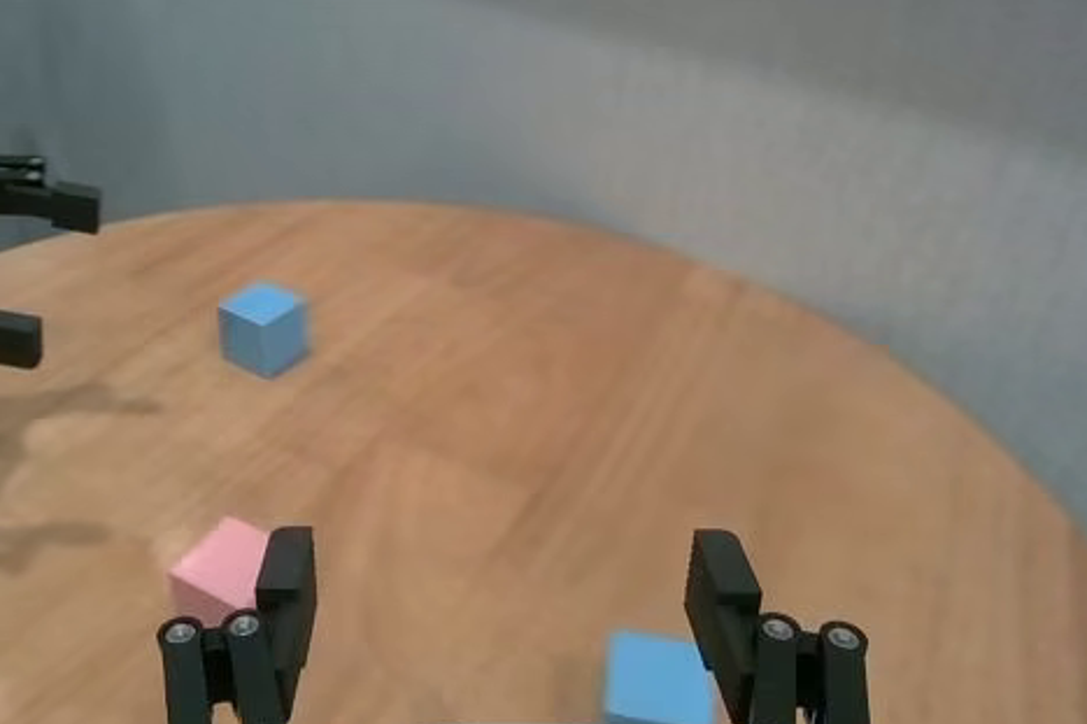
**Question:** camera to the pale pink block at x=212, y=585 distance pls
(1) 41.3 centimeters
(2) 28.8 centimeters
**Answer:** 2

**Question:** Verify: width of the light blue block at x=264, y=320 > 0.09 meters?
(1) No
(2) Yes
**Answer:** 1

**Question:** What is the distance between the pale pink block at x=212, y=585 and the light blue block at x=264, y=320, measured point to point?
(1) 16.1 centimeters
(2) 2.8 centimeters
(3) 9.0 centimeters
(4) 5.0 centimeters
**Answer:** 1

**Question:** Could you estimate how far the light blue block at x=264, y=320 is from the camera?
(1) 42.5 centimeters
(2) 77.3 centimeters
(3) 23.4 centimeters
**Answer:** 1

